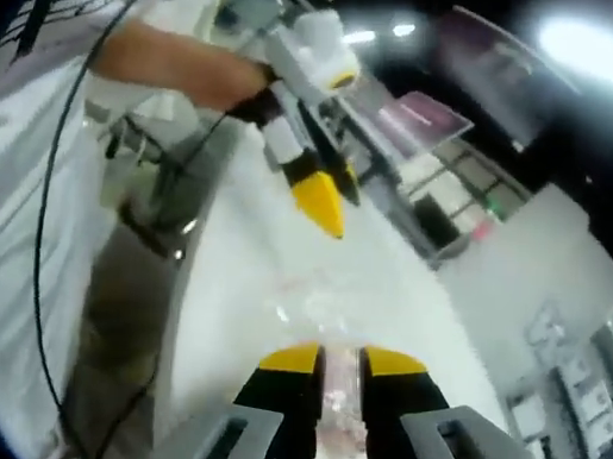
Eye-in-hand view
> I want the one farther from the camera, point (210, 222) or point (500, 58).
Point (500, 58).
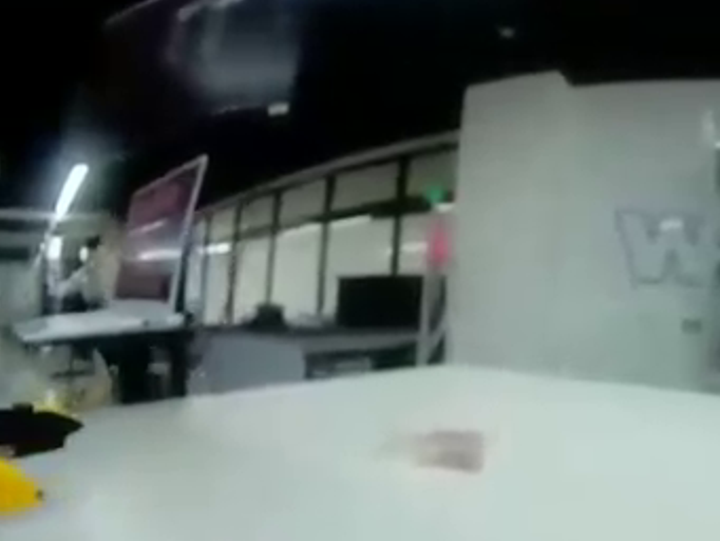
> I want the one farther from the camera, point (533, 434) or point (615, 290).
Point (615, 290).
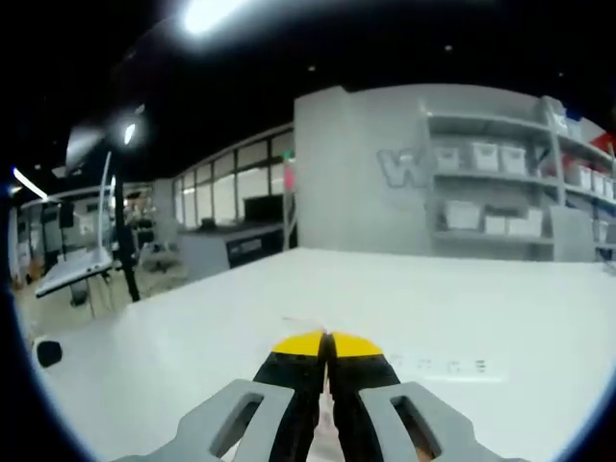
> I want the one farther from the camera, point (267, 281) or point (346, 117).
Point (346, 117).
